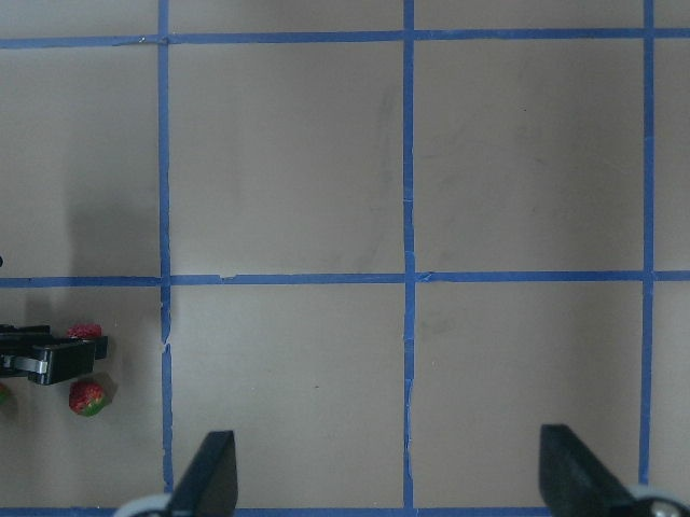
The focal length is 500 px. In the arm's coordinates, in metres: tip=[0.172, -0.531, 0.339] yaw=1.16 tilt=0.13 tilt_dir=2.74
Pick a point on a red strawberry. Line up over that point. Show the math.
Red strawberry: pixel (87, 395)
Going straight down, the gripper lands at: (363, 327)
Gap right in the image ≈ -0.268 m
Gap up in the image ≈ -0.057 m
Image right, in the arm's axes = (cos(yaw), sin(yaw)) = (cos(1.16), sin(1.16)) = (0.399, 0.917)
Image up, in the arm's axes = (-sin(yaw), cos(yaw)) = (-0.917, 0.399)
Move = gap right · image right + gap up · image up = -0.268 · (0.399, 0.917) + (-0.057) · (-0.917, 0.399) = (-0.055, -0.268) m
Target = tip + move = (0.172, -0.531) + (-0.055, -0.268) = (0.117, -0.799) m
Distance to move = √((-0.055)² + (-0.268)²) = 0.274 m
Lined up before the move (within 0.02 m)? 0.274 ≥ 0.02, so no
